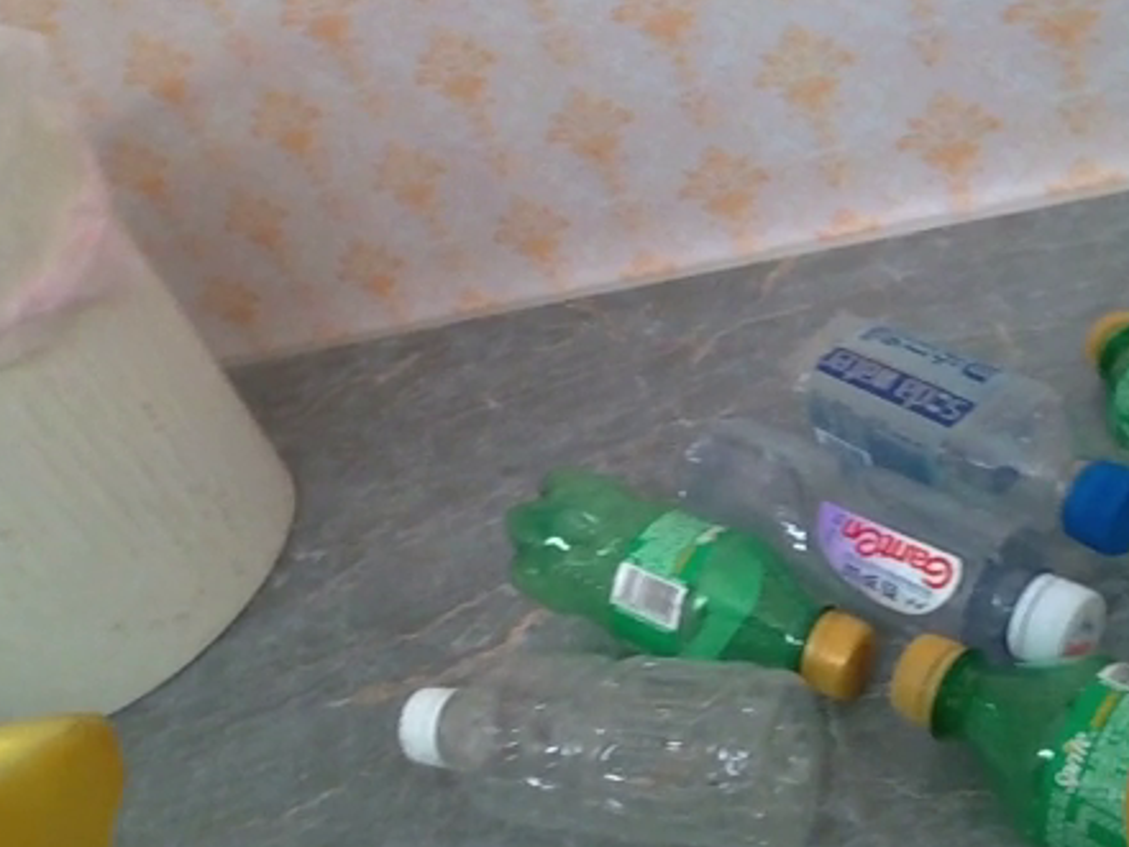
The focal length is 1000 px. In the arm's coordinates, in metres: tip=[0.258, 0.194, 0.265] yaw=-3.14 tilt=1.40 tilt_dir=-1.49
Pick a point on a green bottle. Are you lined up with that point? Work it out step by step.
Green bottle: pixel (679, 584)
Where the gripper would land if it went straight down: below the image
Gap right in the image ≈ -0.059 m
Gap up in the image ≈ 0.207 m
Image right, in the arm's axes = (cos(yaw), sin(yaw)) = (cos(-3.14), sin(-3.14)) = (-1.000, -0.002)
Image up, in the arm's axes = (-sin(yaw), cos(yaw)) = (0.002, -1.000)
Move = gap right × image right + gap up × image up = -0.059 × (-1.000, -0.002) + 0.207 × (0.002, -1.000) = (0.059, -0.207) m
Target = tip + move = (0.258, 0.194) + (0.059, -0.207) = (0.317, -0.013) m
Length of the move = √(0.059² + (-0.207)²) = 0.215 m
Lined up (within 0.02 m)? 0.215 ≥ 0.02, so no
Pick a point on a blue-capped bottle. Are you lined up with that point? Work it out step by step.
Blue-capped bottle: pixel (930, 413)
Where the gripper would land if it went straight down: below the image
Gap right in the image ≈ 0.049 m
Gap up in the image ≈ 0.260 m
Image right, in the arm's axes = (cos(yaw), sin(yaw)) = (cos(-3.14), sin(-3.14)) = (-1.000, -0.002)
Image up, in the arm's axes = (-sin(yaw), cos(yaw)) = (0.002, -1.000)
Move = gap right × image right + gap up × image up = 0.049 × (-1.000, -0.002) + 0.260 × (0.002, -1.000) = (-0.048, -0.260) m
Target = tip + move = (0.258, 0.194) + (-0.048, -0.260) = (0.210, -0.066) m
Length of the move = √((-0.048)² + (-0.260)²) = 0.264 m
Lined up (within 0.02 m)? 0.264 ≥ 0.02, so no
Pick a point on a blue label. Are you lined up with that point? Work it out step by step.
Blue label: pixel (866, 374)
Where the gripper would land if it went straight down: below the image
Gap right in the image ≈ 0.030 m
Gap up in the image ≈ 0.293 m
Image right, in the arm's axes = (cos(yaw), sin(yaw)) = (cos(-3.14), sin(-3.14)) = (-1.000, -0.002)
Image up, in the arm's axes = (-sin(yaw), cos(yaw)) = (0.002, -1.000)
Move = gap right × image right + gap up × image up = 0.030 × (-1.000, -0.002) + 0.293 × (0.002, -1.000) = (-0.029, -0.293) m
Target = tip + move = (0.258, 0.194) + (-0.029, -0.293) = (0.229, -0.099) m
Length of the move = √((-0.029)² + (-0.293)²) = 0.294 m
Lined up (within 0.02 m)? 0.294 ≥ 0.02, so no
